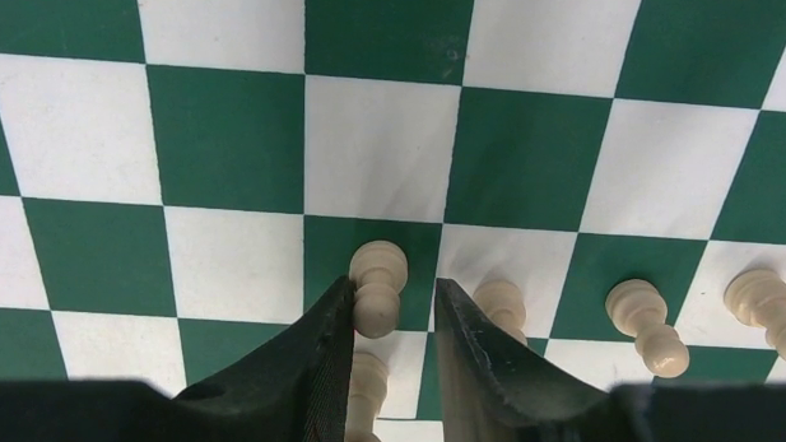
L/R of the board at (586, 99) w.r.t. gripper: right
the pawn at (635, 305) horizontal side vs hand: right
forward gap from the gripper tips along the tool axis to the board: 25 millimetres
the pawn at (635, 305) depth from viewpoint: 151 millimetres
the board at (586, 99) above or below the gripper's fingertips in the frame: above
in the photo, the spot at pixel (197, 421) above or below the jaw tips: below
